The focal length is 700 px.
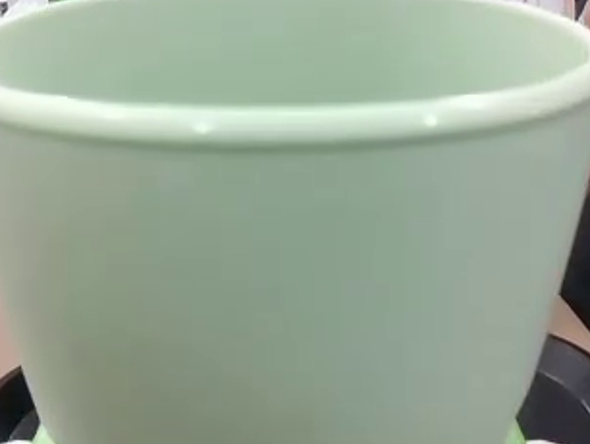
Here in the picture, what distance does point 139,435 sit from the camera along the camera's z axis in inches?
2.91

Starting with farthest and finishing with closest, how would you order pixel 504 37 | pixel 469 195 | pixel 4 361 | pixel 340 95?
pixel 4 361 > pixel 340 95 > pixel 504 37 > pixel 469 195

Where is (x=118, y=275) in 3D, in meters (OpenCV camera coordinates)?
(-0.016, 0.005, 0.062)

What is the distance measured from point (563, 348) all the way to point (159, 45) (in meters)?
0.255

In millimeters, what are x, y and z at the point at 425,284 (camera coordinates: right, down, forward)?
(12, 6, 63)

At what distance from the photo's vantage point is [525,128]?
59 mm

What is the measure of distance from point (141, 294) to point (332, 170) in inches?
0.85

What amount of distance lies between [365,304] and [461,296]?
0.010 metres

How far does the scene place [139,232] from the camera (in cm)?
5.9

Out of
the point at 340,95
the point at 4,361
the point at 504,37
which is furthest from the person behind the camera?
the point at 4,361

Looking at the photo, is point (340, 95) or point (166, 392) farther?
point (340, 95)

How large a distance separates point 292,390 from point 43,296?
2.7cm

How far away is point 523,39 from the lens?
0.098 m

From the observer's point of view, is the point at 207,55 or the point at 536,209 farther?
the point at 207,55

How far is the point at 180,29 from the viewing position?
117 millimetres

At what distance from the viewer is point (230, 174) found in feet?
0.180

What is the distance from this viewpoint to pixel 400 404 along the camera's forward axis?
7.1 centimetres

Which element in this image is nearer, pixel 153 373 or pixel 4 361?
pixel 153 373

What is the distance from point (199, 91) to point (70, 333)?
64 millimetres

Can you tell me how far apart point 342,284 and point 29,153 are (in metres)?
0.030

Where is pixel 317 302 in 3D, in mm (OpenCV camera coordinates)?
(2, 7, 62)

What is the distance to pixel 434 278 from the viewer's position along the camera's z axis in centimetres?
6.3

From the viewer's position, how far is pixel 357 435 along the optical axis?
0.072 metres
